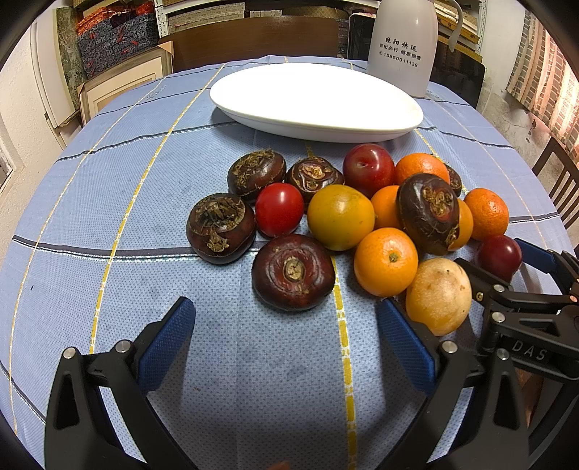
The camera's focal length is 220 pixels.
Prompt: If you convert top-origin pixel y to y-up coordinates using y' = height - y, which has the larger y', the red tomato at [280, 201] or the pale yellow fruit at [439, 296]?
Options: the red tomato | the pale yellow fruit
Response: the red tomato

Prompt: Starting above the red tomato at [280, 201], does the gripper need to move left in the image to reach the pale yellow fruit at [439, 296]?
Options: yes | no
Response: no

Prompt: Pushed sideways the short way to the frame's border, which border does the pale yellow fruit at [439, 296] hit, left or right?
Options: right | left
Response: right

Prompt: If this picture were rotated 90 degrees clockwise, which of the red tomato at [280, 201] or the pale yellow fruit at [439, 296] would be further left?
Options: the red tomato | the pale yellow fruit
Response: the pale yellow fruit

